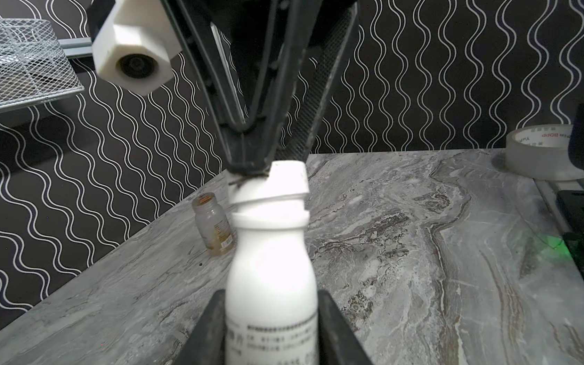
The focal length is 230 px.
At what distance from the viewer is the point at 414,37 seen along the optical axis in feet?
1.584

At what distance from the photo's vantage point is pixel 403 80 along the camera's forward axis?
533 millimetres

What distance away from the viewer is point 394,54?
0.514 m

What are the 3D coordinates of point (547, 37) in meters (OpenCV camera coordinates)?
(0.420, -0.225, 0.405)

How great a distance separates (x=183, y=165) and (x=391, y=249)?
59.5 cm

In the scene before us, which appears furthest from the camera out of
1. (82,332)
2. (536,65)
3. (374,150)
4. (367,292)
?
(374,150)

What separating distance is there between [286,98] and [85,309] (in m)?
0.492

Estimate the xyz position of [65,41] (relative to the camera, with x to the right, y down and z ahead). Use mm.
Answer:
(-456, -265, 418)

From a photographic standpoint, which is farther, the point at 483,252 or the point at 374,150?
the point at 374,150

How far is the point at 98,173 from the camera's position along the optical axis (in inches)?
19.95

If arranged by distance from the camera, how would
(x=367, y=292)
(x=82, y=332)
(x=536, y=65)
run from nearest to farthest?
(x=367, y=292) → (x=82, y=332) → (x=536, y=65)

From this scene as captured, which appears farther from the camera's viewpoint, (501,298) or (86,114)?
(86,114)

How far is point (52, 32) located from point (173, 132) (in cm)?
32.8

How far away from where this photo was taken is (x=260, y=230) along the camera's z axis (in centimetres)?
7.5

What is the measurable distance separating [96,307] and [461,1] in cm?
79.1

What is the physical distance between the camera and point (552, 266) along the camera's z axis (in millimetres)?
268

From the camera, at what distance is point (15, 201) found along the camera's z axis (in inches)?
15.81

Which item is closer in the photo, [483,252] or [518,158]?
[483,252]

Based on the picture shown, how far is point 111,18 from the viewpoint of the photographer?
106 millimetres

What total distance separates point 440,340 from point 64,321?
51.2cm

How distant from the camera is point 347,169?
1.815ft

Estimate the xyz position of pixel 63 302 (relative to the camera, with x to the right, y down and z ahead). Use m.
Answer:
(-0.401, 0.196, 0.391)

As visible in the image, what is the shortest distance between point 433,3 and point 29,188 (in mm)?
843
